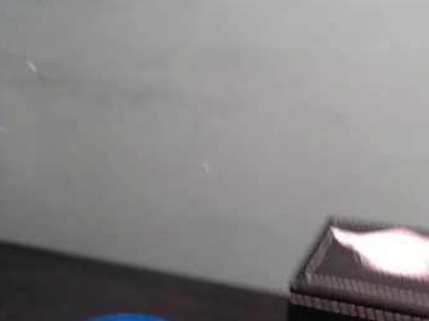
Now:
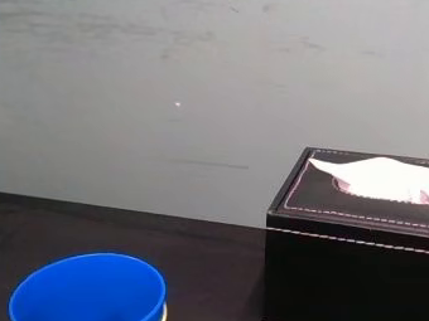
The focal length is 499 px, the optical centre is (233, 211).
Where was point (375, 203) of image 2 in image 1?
[394, 276]
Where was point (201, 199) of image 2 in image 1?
[225, 258]
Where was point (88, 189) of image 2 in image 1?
[117, 244]
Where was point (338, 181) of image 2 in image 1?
[359, 255]
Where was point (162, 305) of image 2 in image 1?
out of view
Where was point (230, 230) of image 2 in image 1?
[253, 293]
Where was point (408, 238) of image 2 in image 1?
[425, 313]
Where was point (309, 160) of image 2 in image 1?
[332, 231]
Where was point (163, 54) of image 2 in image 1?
[195, 120]
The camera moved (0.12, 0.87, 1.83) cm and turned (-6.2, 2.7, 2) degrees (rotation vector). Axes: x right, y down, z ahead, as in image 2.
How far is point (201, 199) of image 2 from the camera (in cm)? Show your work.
Match in image 1: (225, 258)
Lens distortion: small
With the camera's turn undone = (225, 258) rotated by (6.2, -2.7, -2) degrees = (202, 205)
Parallax in y = 205 - 199 = 6 px, too small to triangulate
Depth by eye ≈ 78.7 cm
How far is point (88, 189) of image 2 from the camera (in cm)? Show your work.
Match in image 1: (117, 244)
Lens distortion: small
With the camera's turn undone = (117, 244) rotated by (6.2, -2.7, -2) degrees = (92, 195)
Parallax in y = 195 - 189 = 6 px, too small to triangulate
Depth by eye ≈ 85.0 cm
